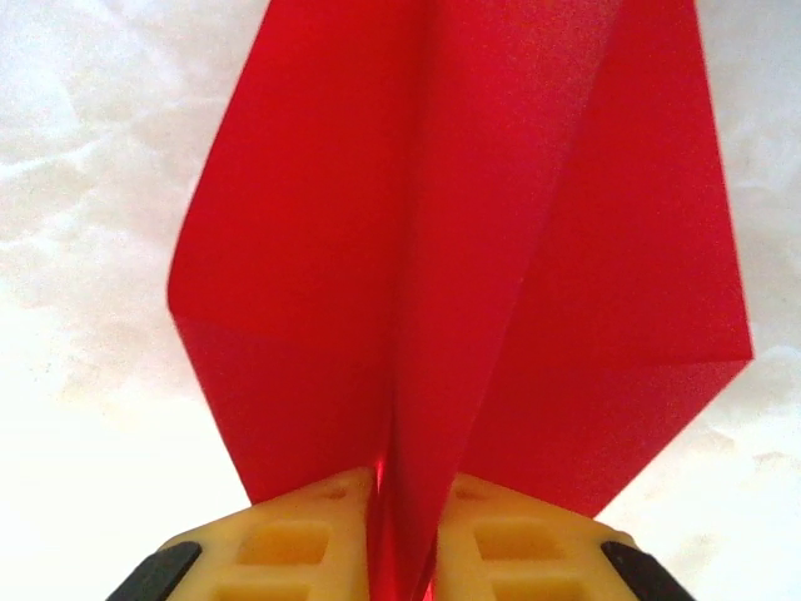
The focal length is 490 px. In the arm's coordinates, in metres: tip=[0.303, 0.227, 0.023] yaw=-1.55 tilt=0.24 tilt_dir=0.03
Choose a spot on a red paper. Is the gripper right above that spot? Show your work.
Red paper: at (402, 155)
Spot straight below the gripper: (403, 450)
Gap right in the image ≈ -0.001 m
Gap up in the image ≈ 0.061 m
Image right, in the arm's axes = (cos(yaw), sin(yaw)) = (cos(-1.55), sin(-1.55)) = (0.021, -1.000)
Image up, in the arm's axes = (-sin(yaw), cos(yaw)) = (1.000, 0.021)
Move = gap right × image right + gap up × image up = -0.001 × (0.021, -1.000) + 0.061 × (1.000, 0.021) = (0.061, 0.002) m
Goal = tip + move = (0.303, 0.227) + (0.061, 0.002) = (0.364, 0.229) m
Distance to move = √(0.061² + 0.002²) = 0.061 m
Lined up (within 0.02 m)? 0.061 ≥ 0.02, so no
